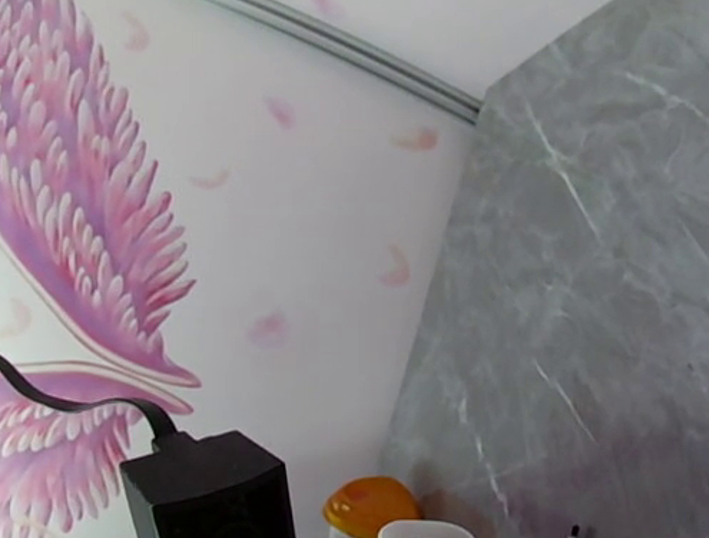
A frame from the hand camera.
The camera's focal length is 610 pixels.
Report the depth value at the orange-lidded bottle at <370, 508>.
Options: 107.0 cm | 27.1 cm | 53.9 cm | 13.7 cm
53.9 cm
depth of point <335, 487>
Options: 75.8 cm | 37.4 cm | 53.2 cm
75.8 cm
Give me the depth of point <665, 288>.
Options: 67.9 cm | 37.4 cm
37.4 cm
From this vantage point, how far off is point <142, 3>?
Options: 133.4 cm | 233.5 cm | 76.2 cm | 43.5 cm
76.2 cm
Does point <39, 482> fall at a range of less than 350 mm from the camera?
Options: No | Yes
No
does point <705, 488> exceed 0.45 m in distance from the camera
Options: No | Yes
No
